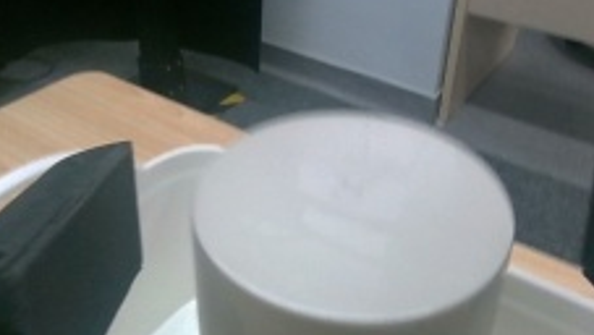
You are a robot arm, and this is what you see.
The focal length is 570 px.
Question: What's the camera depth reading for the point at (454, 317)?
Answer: Approx. 85 mm

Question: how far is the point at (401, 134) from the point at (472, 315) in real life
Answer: Approx. 41 mm

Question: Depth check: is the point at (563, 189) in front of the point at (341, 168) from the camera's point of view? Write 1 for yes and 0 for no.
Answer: 0

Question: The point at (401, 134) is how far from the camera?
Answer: Approx. 116 mm

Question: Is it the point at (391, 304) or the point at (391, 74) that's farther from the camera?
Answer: The point at (391, 74)

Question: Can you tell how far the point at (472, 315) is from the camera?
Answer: Approx. 89 mm

